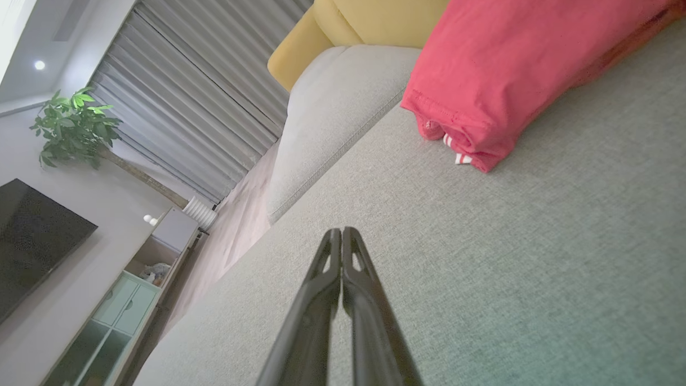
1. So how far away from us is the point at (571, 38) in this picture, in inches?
6.4 in.
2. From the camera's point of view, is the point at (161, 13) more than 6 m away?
Nope.
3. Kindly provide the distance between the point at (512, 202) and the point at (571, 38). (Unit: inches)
4.0 in.
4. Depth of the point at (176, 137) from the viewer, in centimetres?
357.0 cm.
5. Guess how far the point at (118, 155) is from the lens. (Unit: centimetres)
297.9 cm.
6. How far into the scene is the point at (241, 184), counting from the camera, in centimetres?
356.6 cm.
